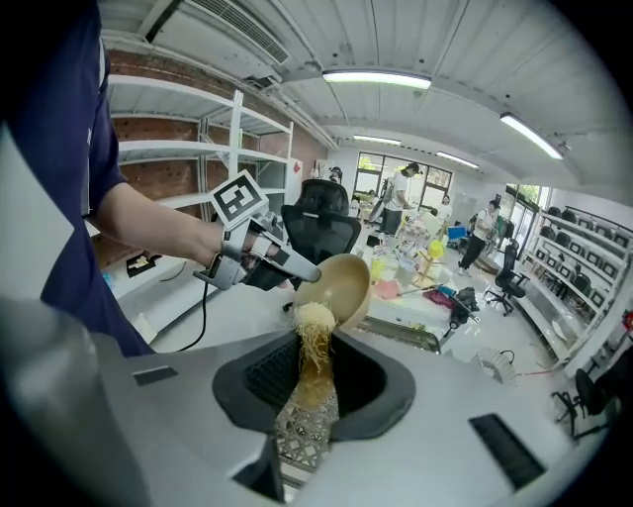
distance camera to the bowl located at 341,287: 0.7 feet
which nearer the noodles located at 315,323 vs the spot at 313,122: the noodles located at 315,323
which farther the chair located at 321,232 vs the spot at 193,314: the spot at 193,314
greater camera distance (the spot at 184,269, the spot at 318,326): the spot at 184,269
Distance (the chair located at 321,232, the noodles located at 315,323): 2.5 feet
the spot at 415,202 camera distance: 13.6 feet
